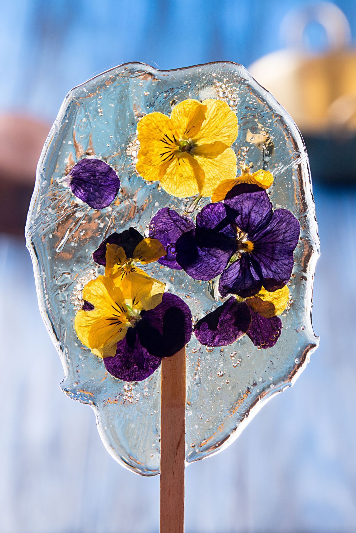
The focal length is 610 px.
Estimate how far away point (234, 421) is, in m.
0.200
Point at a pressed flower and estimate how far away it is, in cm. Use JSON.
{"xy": [240, 243], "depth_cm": 19.2}
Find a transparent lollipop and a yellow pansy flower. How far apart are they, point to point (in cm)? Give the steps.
Transparent lollipop: pixel (173, 251), depth ≈ 19.4 cm
Yellow pansy flower: pixel (188, 147), depth ≈ 19.5 cm
Gap in the image plane ≈ 3.3 cm
Depth gap = 19.5 - 19.4 = 0.1 cm
Straight-line distance = sqrt(gap in the image plane^2 + depth gap^2) = sqrt(3.3^2 + 0.1^2) = 3.3 cm
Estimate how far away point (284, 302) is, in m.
0.198
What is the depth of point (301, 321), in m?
0.201
